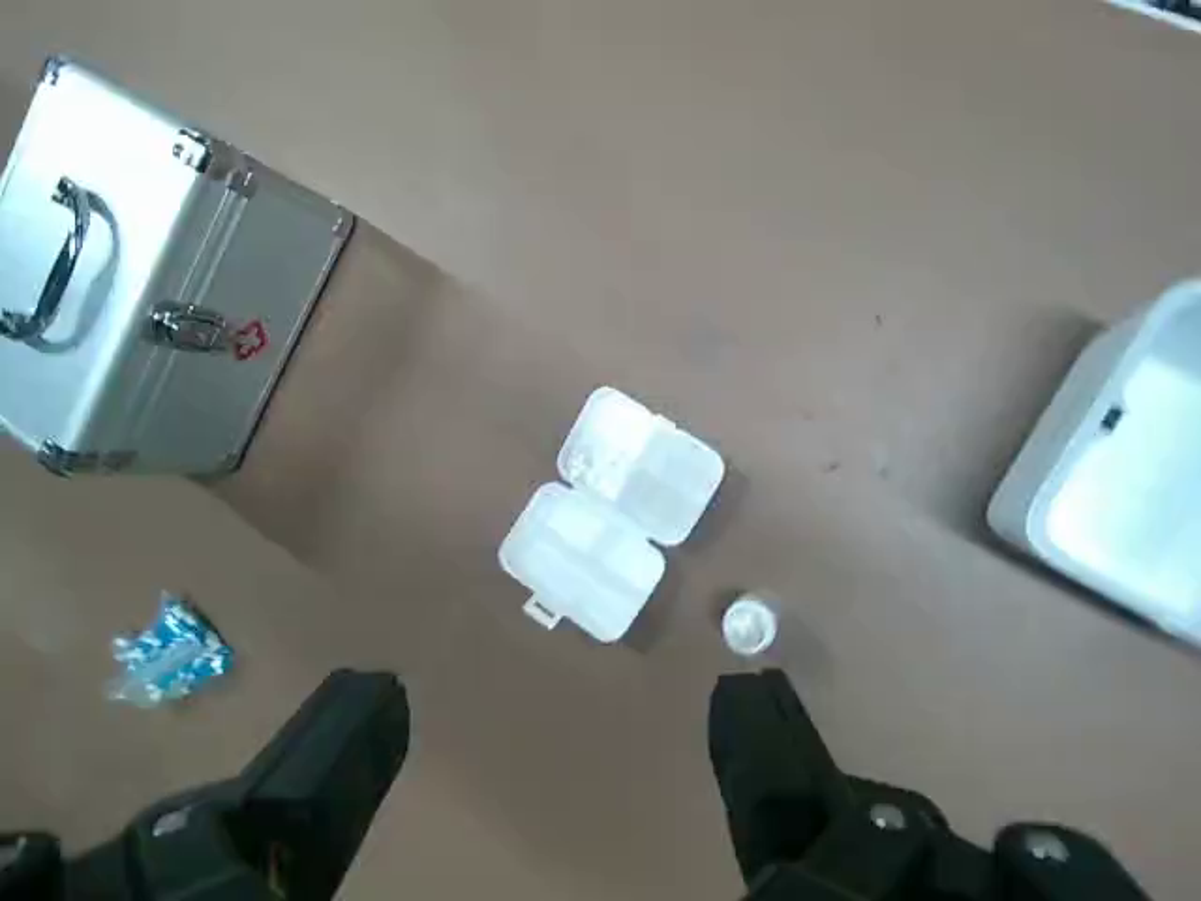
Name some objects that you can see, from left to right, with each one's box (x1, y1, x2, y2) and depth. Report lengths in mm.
silver metal case: [0, 58, 353, 475], 467 mm
white plastic bin: [499, 387, 724, 642], 521 mm
white plastic bin: [987, 282, 1201, 642], 431 mm

